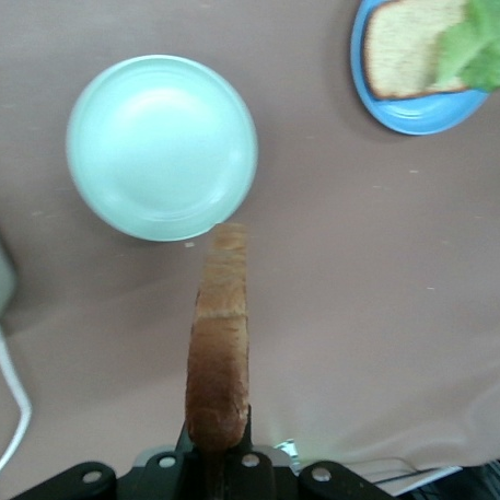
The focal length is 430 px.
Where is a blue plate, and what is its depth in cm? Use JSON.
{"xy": [162, 148], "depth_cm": 47.2}
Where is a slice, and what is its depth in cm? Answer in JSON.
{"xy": [403, 27], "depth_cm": 46.7}
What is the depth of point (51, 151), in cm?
45.5
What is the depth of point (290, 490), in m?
0.110
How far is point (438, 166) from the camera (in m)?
0.570
